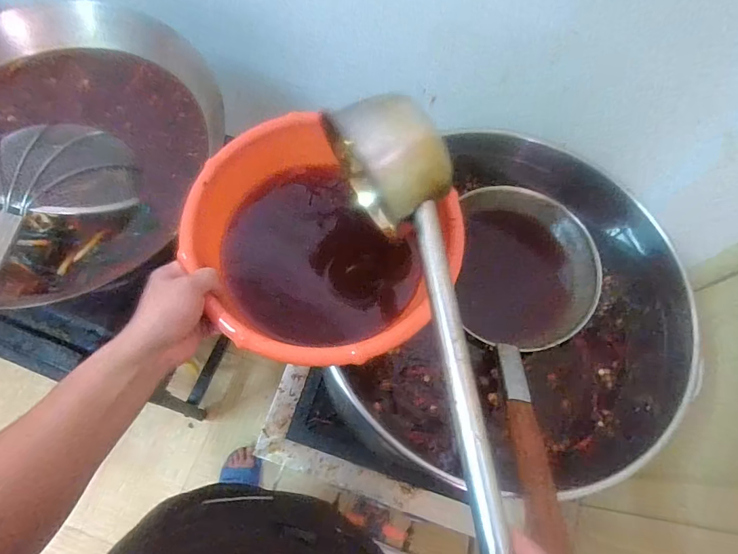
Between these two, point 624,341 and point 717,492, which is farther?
point 717,492

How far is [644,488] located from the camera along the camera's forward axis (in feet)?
3.96

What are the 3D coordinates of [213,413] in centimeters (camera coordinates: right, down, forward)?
(-50.9, 44.3, 144.3)

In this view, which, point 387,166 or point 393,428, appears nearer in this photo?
point 387,166

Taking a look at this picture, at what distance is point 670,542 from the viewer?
41.38 inches

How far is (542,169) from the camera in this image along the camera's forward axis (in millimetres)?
796

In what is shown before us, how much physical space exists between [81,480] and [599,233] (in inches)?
31.49

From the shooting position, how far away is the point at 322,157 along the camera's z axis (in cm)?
58.5

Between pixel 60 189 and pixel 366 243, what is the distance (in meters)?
0.53

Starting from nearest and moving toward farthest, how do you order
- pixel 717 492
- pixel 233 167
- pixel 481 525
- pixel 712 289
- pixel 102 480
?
pixel 481 525 → pixel 233 167 → pixel 717 492 → pixel 712 289 → pixel 102 480

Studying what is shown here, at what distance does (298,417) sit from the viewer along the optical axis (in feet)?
3.49

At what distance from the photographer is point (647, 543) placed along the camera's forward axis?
43.34 inches

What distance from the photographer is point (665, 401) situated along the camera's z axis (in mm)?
685

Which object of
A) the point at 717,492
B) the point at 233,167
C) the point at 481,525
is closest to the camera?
the point at 481,525

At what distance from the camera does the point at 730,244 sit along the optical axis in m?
1.13

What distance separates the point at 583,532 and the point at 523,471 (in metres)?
0.99

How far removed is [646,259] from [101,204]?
0.92 metres

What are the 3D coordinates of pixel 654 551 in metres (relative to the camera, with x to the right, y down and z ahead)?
(0.651, 0.629, 1.074)

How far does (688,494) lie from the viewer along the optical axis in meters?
1.07

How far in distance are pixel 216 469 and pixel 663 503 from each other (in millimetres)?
1220

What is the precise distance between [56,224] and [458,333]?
2.351 feet

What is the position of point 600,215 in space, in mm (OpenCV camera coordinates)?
(385, -103, 778)

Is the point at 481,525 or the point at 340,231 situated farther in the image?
the point at 340,231
